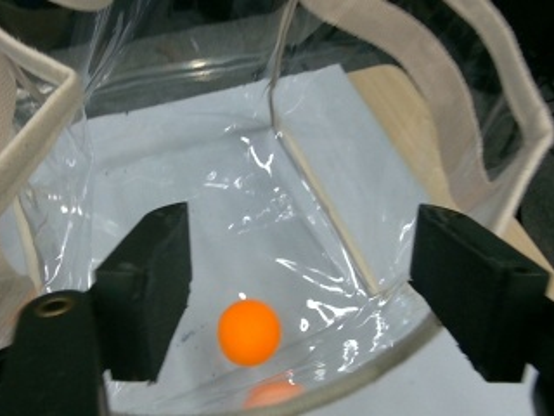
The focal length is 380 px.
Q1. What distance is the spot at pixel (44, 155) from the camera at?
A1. I'd estimate 4.7in.

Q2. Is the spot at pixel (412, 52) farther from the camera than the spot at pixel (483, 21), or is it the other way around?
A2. The spot at pixel (412, 52) is deeper.

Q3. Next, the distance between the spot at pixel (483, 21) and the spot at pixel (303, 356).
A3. approx 9.6in

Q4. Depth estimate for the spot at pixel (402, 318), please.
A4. It's roughly 12.3in from the lens.

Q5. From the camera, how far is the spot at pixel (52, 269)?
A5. Approximately 11.2in.

